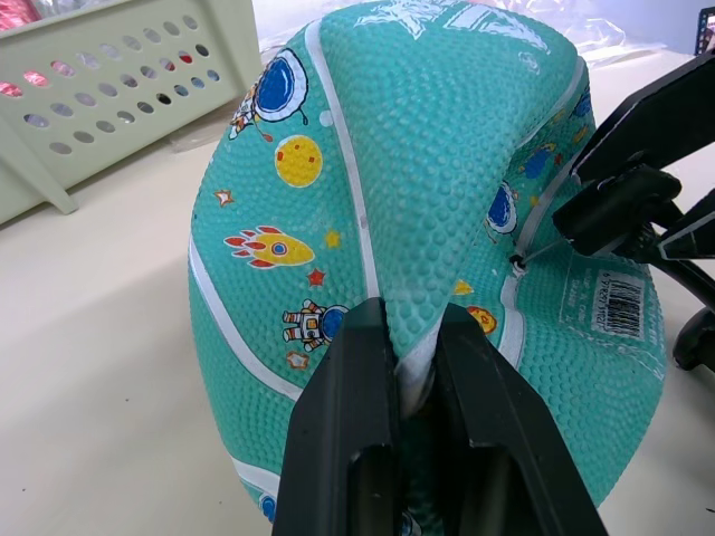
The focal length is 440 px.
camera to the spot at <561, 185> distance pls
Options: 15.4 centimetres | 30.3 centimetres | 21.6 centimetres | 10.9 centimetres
15.4 centimetres

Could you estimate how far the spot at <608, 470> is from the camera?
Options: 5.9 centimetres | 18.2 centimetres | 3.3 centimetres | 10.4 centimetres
10.4 centimetres

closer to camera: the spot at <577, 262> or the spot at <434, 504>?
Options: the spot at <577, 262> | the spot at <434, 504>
the spot at <434, 504>

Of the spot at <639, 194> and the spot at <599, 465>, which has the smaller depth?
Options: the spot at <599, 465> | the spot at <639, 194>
the spot at <599, 465>

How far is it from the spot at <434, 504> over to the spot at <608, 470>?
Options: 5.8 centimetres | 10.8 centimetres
5.8 centimetres

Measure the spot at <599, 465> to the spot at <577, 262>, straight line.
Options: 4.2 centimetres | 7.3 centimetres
7.3 centimetres

